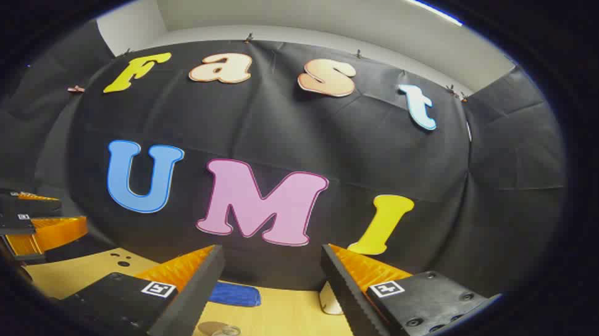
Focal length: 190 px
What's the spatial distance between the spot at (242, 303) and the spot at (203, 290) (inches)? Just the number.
25.5
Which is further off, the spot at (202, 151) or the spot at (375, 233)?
spot at (375, 233)
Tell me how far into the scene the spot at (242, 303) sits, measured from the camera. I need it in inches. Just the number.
19.0
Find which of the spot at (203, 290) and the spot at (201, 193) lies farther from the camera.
spot at (201, 193)
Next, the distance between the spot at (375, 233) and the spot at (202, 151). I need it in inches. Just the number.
26.8
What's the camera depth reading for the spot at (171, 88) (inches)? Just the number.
19.8
